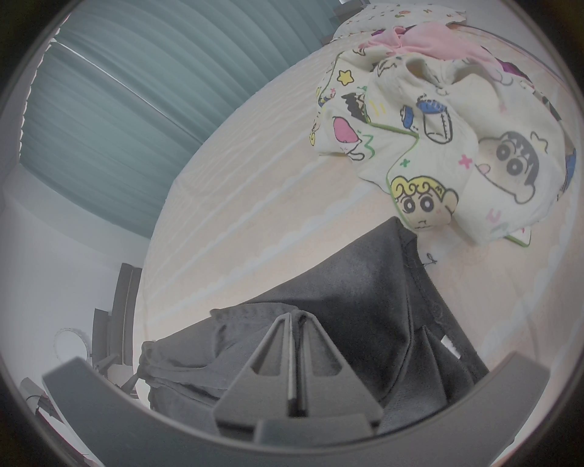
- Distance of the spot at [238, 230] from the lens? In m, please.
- 0.222 metres
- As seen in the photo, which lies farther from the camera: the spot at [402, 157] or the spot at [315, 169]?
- the spot at [315, 169]
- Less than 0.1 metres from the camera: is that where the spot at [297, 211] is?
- no
